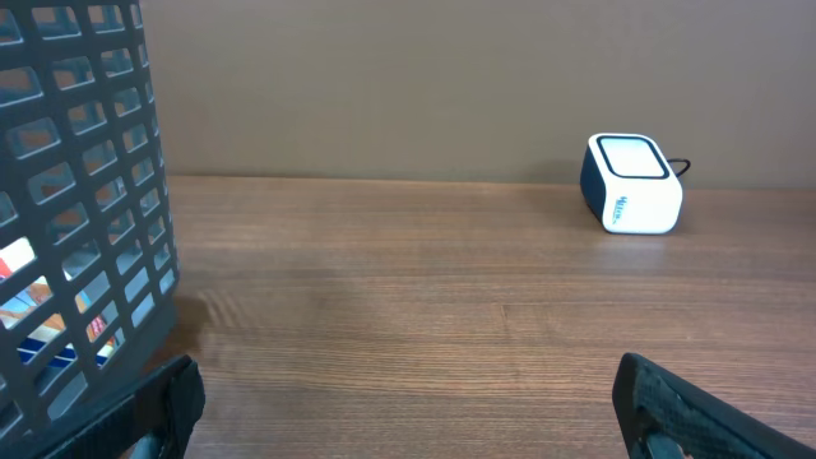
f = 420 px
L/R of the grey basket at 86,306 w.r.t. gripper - Left.
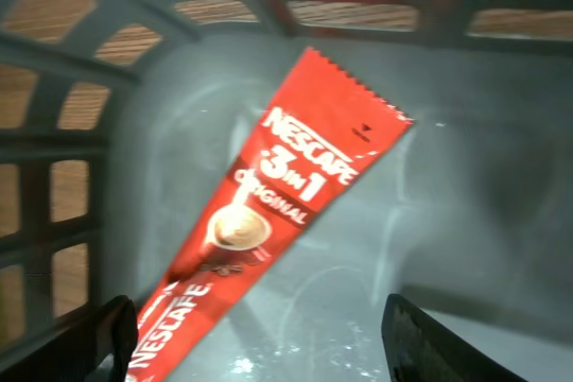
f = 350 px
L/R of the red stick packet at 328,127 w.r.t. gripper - Right.
